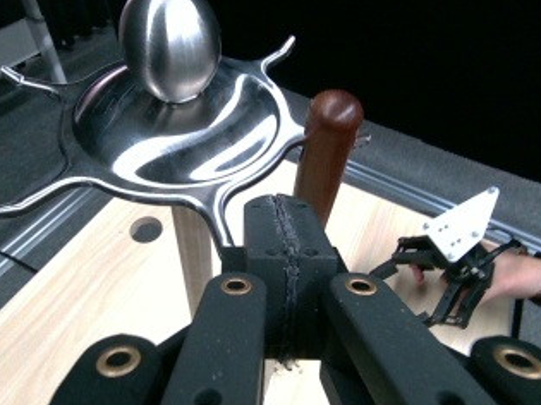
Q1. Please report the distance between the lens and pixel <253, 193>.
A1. approx. 63.0 centimeters

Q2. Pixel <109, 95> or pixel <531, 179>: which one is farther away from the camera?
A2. pixel <531, 179>

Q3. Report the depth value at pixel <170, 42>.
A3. approx. 10.5 centimeters

